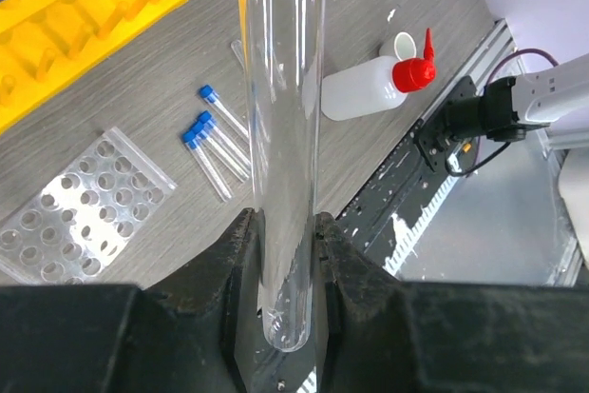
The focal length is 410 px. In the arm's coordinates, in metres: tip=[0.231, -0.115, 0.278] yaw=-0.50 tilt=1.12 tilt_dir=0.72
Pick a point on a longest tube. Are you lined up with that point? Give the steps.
Longest tube: pixel (282, 11)
Spot straight below the gripper: (118, 220)
Offset right in the image: about -0.043 m (measured in the arm's xy plane; from this camera angle, the point appears right of the landing spot)
Offset up in the image: about 0.038 m
Image right, in the arm's axes = (cos(yaw), sin(yaw)) = (cos(-0.50), sin(-0.50)) = (0.878, -0.479)
Image up, in the arm's axes = (-sin(yaw), cos(yaw)) = (0.479, 0.878)
Move = offset right * image right + offset up * image up = -0.043 * (0.878, -0.479) + 0.038 * (0.479, 0.878) = (-0.020, 0.054) m
New position = tip + move = (0.231, -0.115) + (-0.020, 0.054) = (0.211, -0.061) m
Length of the move = sqrt((-0.020)^2 + 0.054^2) = 0.058 m
Lined up (within 0.02 m)? 0.058 >= 0.02, so no
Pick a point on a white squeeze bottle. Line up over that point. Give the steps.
White squeeze bottle: pixel (364, 90)
Spot straight below the gripper: (118, 220)
Offset right in the image: about 0.235 m
Offset up in the image: about 0.142 m
Image right, in the arm's axes = (cos(yaw), sin(yaw)) = (cos(-0.50), sin(-0.50)) = (0.878, -0.479)
Image up, in the arm's axes = (-sin(yaw), cos(yaw)) = (0.479, 0.878)
Move = offset right * image right + offset up * image up = 0.235 * (0.878, -0.479) + 0.142 * (0.479, 0.878) = (0.274, 0.012) m
New position = tip + move = (0.231, -0.115) + (0.274, 0.012) = (0.505, -0.103) m
Length of the move = sqrt(0.274^2 + 0.012^2) = 0.274 m
Already lined up (within 0.02 m)? 0.274 >= 0.02, so no
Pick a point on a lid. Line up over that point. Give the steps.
Lid: pixel (414, 69)
Spot straight below the gripper: (118, 220)
Offset right in the image: about 0.248 m
Offset up in the image: about 0.150 m
Image right, in the arm's axes = (cos(yaw), sin(yaw)) = (cos(-0.50), sin(-0.50)) = (0.878, -0.479)
Image up, in the arm's axes = (-sin(yaw), cos(yaw)) = (0.479, 0.878)
Move = offset right * image right + offset up * image up = 0.248 * (0.878, -0.479) + 0.150 * (0.479, 0.878) = (0.290, 0.013) m
New position = tip + move = (0.231, -0.115) + (0.290, 0.013) = (0.521, -0.102) m
Length of the move = sqrt(0.290^2 + 0.013^2) = 0.290 m
Already lined up (within 0.02 m)? 0.290 >= 0.02, so no
